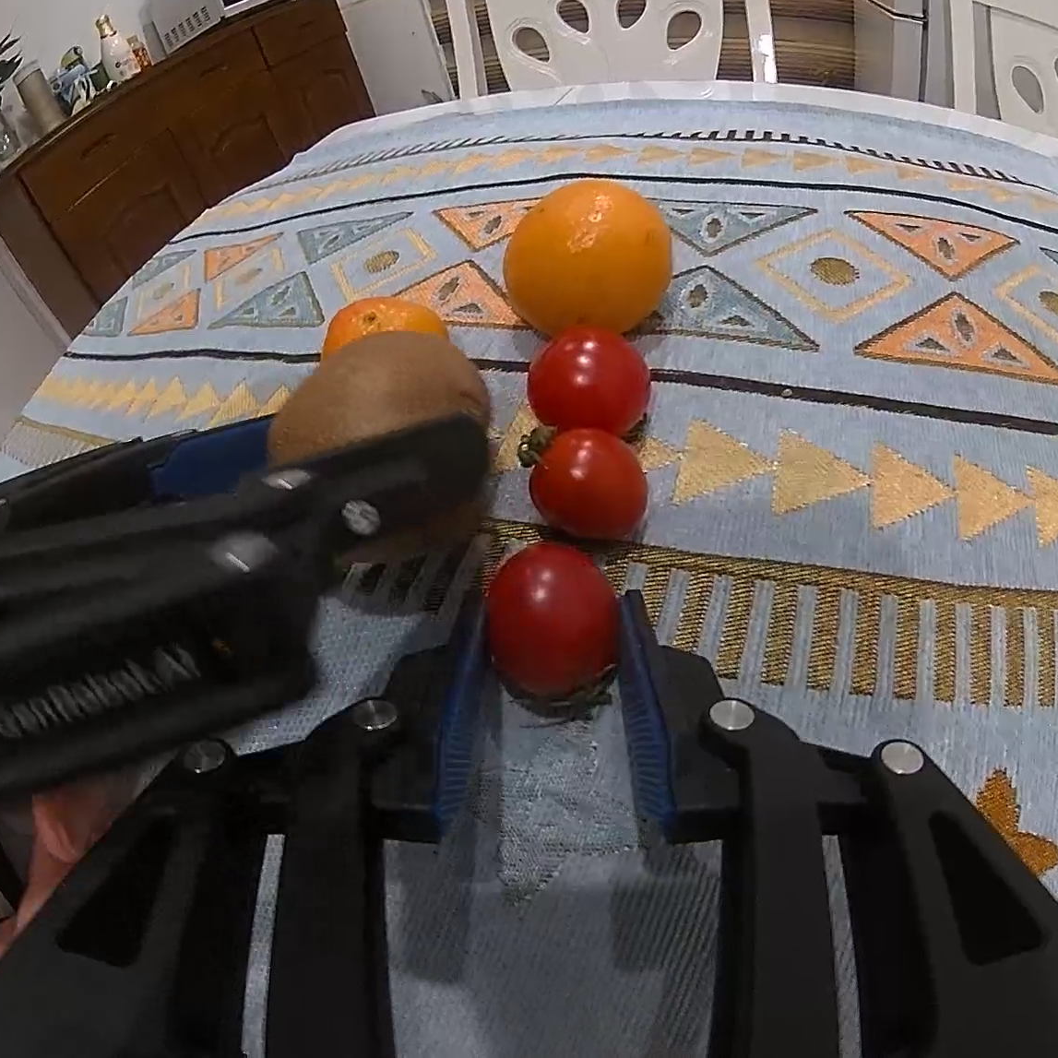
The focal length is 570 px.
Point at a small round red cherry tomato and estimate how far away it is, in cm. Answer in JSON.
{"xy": [587, 481], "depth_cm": 12.8}
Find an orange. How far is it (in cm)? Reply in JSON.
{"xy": [587, 256], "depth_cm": 16.0}
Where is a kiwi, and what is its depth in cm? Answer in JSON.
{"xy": [376, 386], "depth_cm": 11.9}
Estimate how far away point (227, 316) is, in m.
0.26
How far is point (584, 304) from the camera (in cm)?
16.7
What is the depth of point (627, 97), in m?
0.38
